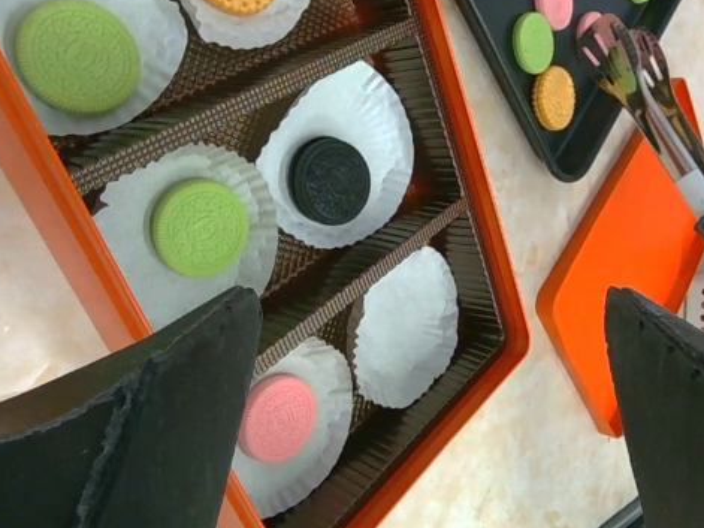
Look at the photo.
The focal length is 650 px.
Horizontally speaking, is the black cookie at 328,175 between the green cookie at 76,56 and the left edge of the image?
Options: yes | no
no
Suppose this photo were printed on window glass so it reads correctly from indoors. Seen from indoors, is the pink cookie at 280,412 to the left or right of the green cookie at 76,56?
Options: left | right
right
